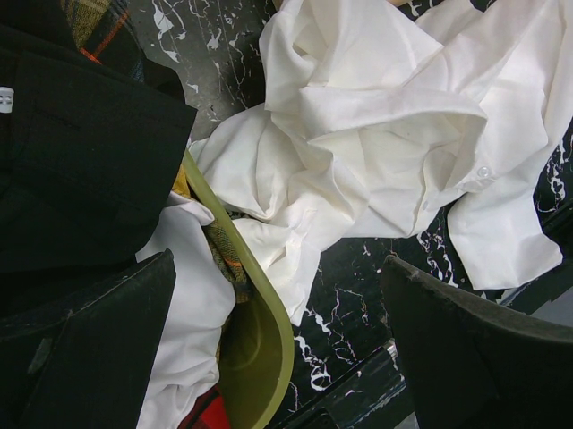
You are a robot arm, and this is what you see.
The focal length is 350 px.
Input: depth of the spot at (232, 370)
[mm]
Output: Looks like 276 mm.
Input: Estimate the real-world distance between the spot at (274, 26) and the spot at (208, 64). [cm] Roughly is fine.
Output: Straight line: 13 cm.
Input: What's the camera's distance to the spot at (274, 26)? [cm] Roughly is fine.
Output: Its depth is about 23 cm.
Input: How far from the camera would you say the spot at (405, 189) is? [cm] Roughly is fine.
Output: The depth is 39 cm.
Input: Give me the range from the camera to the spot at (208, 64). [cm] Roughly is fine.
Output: Its depth is about 34 cm.
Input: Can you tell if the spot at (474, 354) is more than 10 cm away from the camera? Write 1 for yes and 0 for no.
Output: 0
